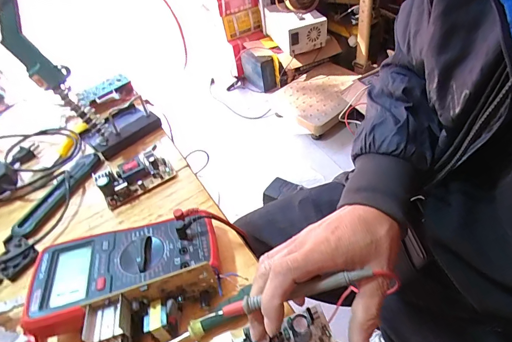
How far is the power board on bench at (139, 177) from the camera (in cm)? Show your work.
Edge pixels: (102, 193), (166, 159)
Actual size: about 10.8 cm
Apparent size = sqrt((166 - 102)^2 + (193 - 159)^2) = 72 px
Focal length: about 320 px
Depth = focal length * actual size / apparent size = 320 * 10.8 / 72 = 48.0 cm
